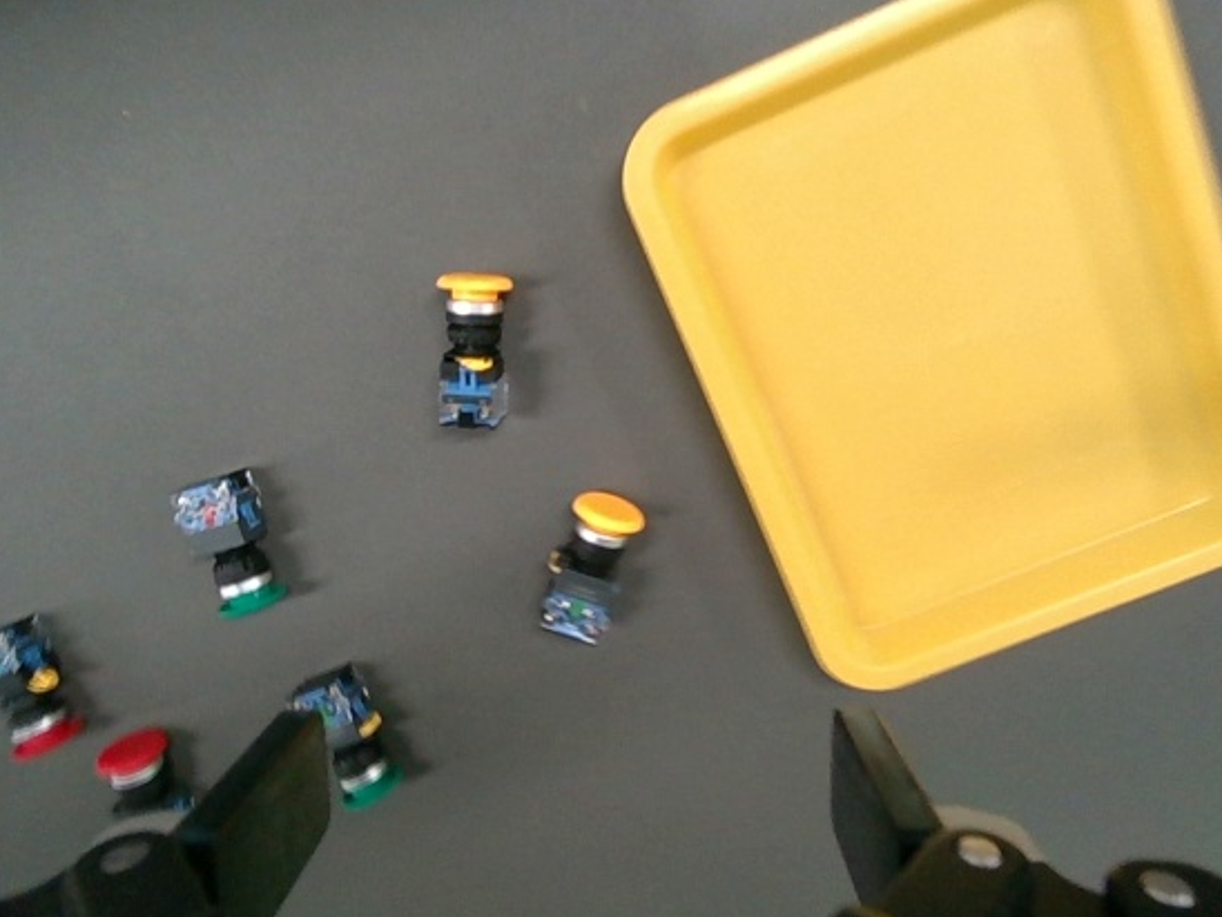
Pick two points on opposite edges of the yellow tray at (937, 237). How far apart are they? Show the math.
True size ≈ 33.0 cm
Edge pixels: (865, 18), (1102, 610)
Apparent size = √((1102 − 865)² + (610 − 18)²) = 638 px
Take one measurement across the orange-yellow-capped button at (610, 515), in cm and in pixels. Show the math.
True size ≈ 3.9 cm
Edge pixels: (575, 498), (639, 530)
Apparent size = √((639 − 575)² + (530 − 498)²) = 72 px
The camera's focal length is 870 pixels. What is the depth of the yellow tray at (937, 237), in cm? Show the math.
Depth = focal length × true size ÷ apparent size = 870 × 33.0 ÷ 638 = 45.0 cm
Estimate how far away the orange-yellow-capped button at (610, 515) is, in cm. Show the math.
Depth = focal length × true size ÷ apparent size = 870 × 3.9 ÷ 72 = 47.1 cm
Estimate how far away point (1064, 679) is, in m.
0.51
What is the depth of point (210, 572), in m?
0.51
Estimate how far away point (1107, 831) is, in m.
0.53
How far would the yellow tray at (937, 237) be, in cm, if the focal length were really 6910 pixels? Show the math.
Depth = focal length × true size ÷ apparent size = 6910 × 33.0 ÷ 638 = 357.4 cm
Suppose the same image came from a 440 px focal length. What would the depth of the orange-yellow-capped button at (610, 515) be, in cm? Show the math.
Depth = focal length × true size ÷ apparent size = 440 × 3.9 ÷ 72 = 23.8 cm
